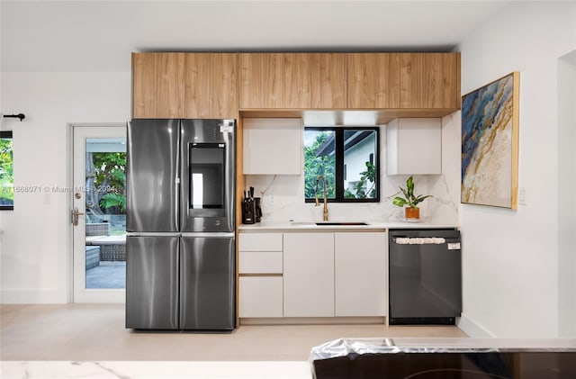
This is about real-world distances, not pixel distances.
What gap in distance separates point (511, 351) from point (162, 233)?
285 cm

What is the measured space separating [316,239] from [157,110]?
1.85 m

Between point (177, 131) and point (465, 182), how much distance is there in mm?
2490

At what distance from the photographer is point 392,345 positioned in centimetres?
82

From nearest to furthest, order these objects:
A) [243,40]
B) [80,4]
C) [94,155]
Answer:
[80,4] → [243,40] → [94,155]

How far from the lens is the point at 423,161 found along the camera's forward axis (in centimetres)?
364

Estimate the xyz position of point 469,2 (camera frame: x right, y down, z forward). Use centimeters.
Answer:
(126, -130, 256)

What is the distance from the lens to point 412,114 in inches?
138

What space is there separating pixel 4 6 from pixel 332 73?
8.35 feet

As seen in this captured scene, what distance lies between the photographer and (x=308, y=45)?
10.9ft

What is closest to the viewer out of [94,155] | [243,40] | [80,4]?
[80,4]

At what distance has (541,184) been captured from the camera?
226cm

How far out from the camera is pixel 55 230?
13.5 ft

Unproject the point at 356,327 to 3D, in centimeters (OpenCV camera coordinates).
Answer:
(63, 125, 336)

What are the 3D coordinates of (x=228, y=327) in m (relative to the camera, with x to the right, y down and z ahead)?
(-0.52, 1.19, 3.20)

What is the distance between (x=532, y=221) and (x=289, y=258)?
189 cm

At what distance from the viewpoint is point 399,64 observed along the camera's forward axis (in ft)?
10.9

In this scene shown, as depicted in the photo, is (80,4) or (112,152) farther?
(112,152)

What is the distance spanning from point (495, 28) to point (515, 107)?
72 cm

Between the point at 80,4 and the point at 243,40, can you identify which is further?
the point at 243,40

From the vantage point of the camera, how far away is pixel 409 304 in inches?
130

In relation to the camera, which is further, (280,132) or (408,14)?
(280,132)

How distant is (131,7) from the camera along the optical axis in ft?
8.70
